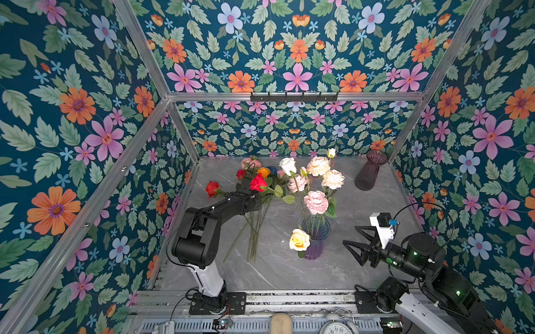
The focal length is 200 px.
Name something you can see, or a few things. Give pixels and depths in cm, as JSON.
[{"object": "dark purple glass vase", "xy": [365, 180], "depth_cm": 109.2}, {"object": "aluminium mounting rail", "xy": [330, 302], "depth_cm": 76.5}]
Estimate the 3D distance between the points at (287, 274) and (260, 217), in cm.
28.1
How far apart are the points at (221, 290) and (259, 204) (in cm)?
35.0
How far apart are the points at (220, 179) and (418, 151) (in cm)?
104.3
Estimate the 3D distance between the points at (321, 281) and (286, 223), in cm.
28.4
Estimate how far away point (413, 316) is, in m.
0.598
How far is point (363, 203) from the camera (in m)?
1.036
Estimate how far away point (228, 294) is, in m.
0.768
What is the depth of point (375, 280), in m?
0.803
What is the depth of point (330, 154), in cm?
64.9
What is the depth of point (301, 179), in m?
0.675
